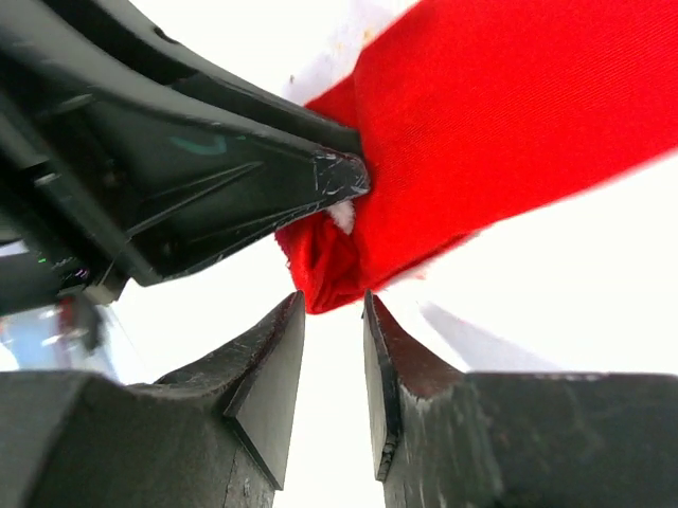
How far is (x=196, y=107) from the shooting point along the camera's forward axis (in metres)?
0.12

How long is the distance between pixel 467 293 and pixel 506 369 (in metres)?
0.03

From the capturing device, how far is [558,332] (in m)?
0.13

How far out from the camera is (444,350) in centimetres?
16.0

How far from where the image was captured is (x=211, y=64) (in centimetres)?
14.6

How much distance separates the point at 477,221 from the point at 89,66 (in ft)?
0.39

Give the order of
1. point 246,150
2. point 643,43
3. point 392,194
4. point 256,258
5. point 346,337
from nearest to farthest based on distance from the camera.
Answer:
point 643,43 → point 246,150 → point 392,194 → point 346,337 → point 256,258

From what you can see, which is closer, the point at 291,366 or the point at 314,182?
the point at 291,366

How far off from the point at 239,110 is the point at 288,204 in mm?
36

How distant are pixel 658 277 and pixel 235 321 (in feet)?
0.69

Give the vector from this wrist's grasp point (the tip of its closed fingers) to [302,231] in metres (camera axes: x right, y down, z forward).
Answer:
(-0.012, -0.026, 0.013)

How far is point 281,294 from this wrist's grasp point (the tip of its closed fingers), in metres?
0.07

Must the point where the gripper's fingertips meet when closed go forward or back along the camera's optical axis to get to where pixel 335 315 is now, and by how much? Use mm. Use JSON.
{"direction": "forward", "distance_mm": 45}

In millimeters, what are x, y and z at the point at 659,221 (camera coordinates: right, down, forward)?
(83, -8, 109)

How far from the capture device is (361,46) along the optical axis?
159mm

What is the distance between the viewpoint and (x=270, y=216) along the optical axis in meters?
0.15

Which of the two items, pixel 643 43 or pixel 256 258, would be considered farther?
pixel 256 258

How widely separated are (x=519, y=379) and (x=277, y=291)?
0.636ft

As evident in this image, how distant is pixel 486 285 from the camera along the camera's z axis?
5.66 inches

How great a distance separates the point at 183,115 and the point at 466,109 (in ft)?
0.28

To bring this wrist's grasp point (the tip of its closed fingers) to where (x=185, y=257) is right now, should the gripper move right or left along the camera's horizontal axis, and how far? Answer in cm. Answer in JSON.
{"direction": "left", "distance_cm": 5.3}

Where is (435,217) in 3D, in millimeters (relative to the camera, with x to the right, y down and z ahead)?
(30, -12, 143)

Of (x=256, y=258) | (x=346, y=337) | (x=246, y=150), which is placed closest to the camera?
(x=246, y=150)

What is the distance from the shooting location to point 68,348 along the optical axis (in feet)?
1.47

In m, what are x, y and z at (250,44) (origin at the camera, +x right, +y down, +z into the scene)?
(-0.047, -0.100, 0.199)

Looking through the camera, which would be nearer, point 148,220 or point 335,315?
point 148,220

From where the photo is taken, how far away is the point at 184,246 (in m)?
0.15
